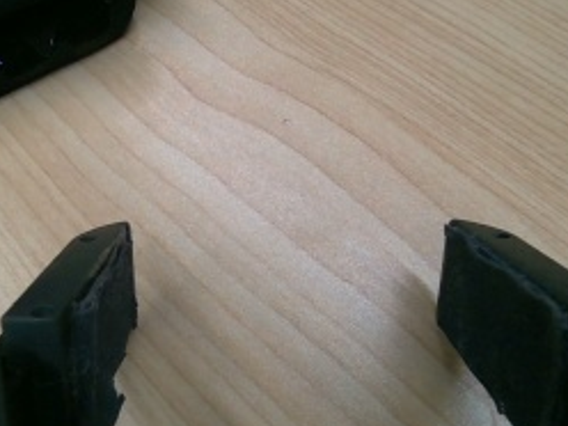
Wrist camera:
Which sits in front relative to the camera, the spot at <74, 221> or the spot at <152, 28>?
Looks like the spot at <74, 221>.

Could you tell me how far apart the spot at <85, 140> and the spot at <37, 319> really are?
About 75 mm.

Am I right that the spot at <191, 129> is closer to the camera than the spot at <262, 356>, or not? Reply YES or NO.
NO.

Estimate depth: the spot at <37, 319>.
About 58 mm.

Depth to the spot at <85, 140>, please.
About 123 mm from the camera.

How far into the scene is the spot at <543, 120>, counting from the camera?
Estimated at 137 mm.

How far apart are the spot at <152, 28> and the spot at <191, 129> in real space, point to point?
Roughly 39 mm.

